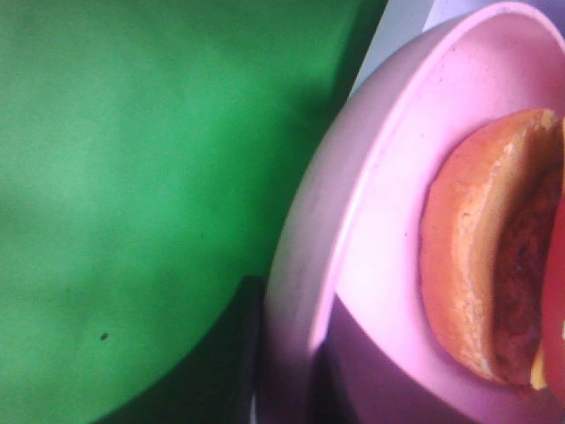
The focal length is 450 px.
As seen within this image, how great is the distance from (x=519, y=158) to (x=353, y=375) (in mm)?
112

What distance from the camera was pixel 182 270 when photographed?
0.190 m

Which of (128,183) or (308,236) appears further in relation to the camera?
(128,183)

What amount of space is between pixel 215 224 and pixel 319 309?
4.56 inches

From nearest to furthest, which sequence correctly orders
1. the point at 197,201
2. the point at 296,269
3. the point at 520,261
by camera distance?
the point at 296,269 < the point at 520,261 < the point at 197,201

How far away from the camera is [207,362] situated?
7.8 centimetres

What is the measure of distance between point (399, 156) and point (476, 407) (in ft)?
0.358

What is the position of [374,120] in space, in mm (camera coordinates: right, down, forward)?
(19, -19, 92)

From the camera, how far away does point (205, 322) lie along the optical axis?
204mm

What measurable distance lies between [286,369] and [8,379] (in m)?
0.115

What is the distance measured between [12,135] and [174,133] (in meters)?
0.055

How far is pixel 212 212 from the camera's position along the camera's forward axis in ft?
0.634

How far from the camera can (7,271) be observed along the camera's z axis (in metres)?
0.146

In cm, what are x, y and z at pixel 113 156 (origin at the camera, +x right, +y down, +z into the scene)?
(-6.1, -2.0, 16.1)

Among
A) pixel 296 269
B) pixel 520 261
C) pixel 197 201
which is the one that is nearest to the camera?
pixel 296 269

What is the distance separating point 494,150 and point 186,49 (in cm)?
11.7

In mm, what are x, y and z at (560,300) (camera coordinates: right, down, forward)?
(81, 26, 133)

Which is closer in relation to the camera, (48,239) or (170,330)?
(48,239)

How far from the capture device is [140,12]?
0.155 meters

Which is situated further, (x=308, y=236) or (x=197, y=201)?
(x=197, y=201)

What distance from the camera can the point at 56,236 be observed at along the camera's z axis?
154 millimetres

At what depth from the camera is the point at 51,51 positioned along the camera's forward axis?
14.0cm

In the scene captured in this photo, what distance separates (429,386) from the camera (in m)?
0.172
